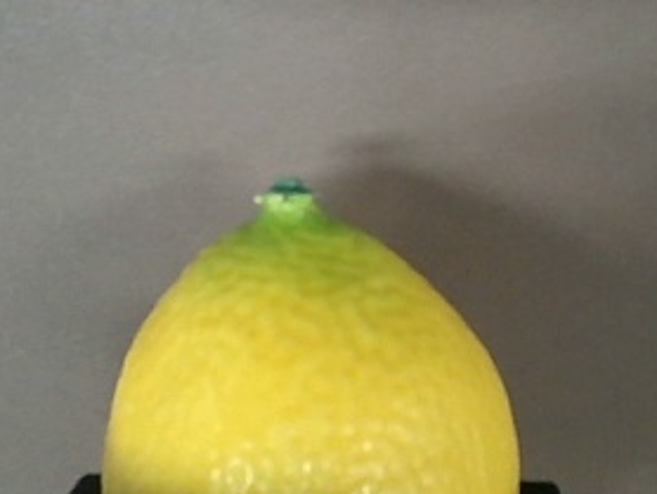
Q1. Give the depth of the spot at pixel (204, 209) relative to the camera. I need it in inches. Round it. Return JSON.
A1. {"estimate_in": 7}

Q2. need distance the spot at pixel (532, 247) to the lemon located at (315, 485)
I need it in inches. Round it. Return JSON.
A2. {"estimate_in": 3}

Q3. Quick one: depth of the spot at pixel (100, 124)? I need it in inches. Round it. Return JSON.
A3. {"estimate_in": 7}

